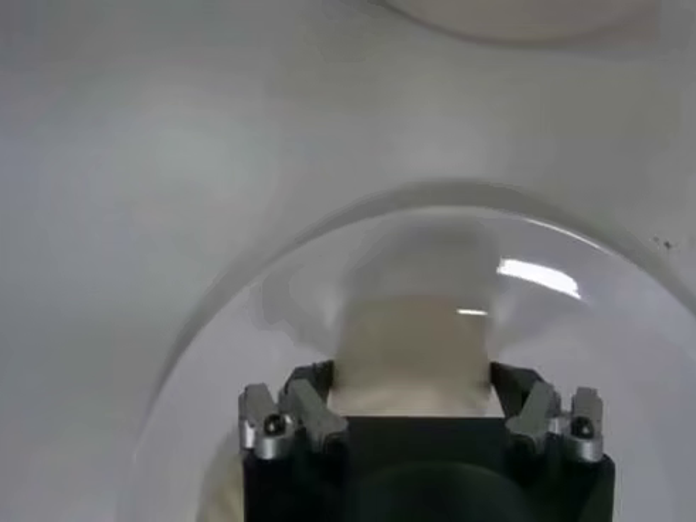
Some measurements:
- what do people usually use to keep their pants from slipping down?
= a belt
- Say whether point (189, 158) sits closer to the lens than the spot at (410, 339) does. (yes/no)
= No.
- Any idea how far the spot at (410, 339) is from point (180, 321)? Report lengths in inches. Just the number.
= 4.9
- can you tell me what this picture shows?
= a black and grey two-fingered gripper is over a shiny, rounded white dish with a pale beige item between its fingers, all on a light grey surface.
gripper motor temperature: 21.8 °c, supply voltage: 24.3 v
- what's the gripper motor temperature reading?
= 21.8 °c
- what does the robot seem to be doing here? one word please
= grasping
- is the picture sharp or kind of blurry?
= kind of blurry
